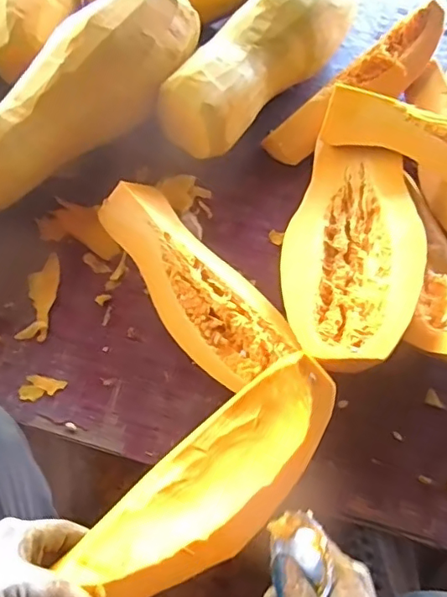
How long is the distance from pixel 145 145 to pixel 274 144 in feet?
0.554

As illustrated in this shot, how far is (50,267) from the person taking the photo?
64.1cm

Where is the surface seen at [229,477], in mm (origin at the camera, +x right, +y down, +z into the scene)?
(5, 155, 458)

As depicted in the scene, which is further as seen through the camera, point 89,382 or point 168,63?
point 168,63

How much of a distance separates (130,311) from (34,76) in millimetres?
292

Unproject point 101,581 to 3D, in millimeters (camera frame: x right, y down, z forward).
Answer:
(-89, 207, 381)

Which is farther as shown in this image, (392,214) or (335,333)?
(392,214)

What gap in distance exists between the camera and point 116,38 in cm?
63.5

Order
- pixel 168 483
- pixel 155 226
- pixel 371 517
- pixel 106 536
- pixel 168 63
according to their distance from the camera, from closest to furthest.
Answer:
pixel 106 536 < pixel 168 483 < pixel 371 517 < pixel 155 226 < pixel 168 63

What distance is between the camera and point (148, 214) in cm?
61.2

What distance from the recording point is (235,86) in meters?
0.669

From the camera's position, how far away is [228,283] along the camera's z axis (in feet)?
1.947

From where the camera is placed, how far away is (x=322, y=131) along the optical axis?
2.261ft

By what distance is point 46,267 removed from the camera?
2.099ft

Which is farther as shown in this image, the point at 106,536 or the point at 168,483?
the point at 168,483

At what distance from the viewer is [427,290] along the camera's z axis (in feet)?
2.000

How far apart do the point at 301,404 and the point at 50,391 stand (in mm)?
271

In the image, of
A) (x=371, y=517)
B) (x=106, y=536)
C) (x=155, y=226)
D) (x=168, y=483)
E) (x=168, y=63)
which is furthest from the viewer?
(x=168, y=63)

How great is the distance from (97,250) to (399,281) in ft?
1.147

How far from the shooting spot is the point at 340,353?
20.50 inches

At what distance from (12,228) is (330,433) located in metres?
0.444

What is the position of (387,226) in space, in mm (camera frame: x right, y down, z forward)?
(184, -80, 622)

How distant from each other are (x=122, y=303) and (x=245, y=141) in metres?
0.287
